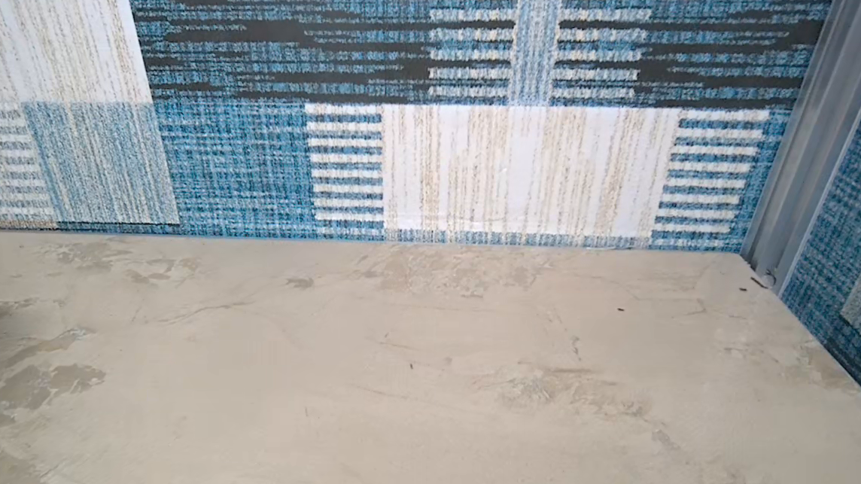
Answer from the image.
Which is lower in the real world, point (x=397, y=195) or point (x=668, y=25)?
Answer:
point (x=397, y=195)
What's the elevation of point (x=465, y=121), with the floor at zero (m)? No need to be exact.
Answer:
0.09 metres
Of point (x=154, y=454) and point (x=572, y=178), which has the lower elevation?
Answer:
point (x=154, y=454)
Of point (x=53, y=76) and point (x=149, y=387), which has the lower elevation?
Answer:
point (x=149, y=387)
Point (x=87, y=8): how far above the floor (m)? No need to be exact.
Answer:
0.17 metres
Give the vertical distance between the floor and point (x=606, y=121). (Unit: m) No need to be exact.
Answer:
0.09 metres
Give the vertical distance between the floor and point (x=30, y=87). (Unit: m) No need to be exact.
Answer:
0.11 metres
